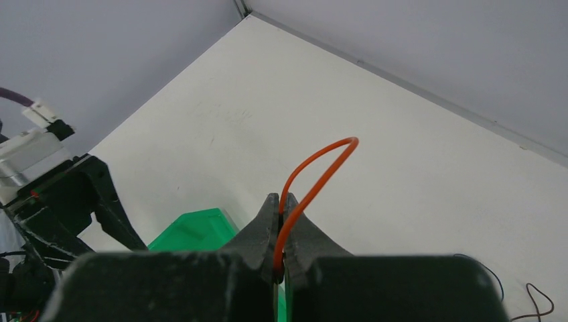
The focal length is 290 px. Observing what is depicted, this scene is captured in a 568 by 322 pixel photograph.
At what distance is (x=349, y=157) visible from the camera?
49.4 centimetres

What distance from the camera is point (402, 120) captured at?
49.9cm

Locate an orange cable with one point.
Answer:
(331, 169)

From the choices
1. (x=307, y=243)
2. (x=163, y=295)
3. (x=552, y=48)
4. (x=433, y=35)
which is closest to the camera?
(x=163, y=295)

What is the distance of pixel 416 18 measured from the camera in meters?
0.43

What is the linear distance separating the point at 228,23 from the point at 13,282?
74.6 cm

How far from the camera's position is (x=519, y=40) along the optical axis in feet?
1.13

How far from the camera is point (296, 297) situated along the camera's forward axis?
0.05 metres

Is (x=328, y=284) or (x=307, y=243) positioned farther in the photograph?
(x=307, y=243)

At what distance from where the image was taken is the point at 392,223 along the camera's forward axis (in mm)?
424

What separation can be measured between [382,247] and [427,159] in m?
0.16

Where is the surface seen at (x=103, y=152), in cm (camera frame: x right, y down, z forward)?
(-43.6, -2.7, 69.1)

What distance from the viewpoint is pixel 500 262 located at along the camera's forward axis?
1.195ft

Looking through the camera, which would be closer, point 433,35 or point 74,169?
point 74,169

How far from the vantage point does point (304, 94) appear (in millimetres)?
592

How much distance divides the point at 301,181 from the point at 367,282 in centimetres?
47.0

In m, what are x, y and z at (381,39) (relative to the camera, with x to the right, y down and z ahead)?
(0.175, -0.223, 0.519)

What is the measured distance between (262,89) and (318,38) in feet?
0.59
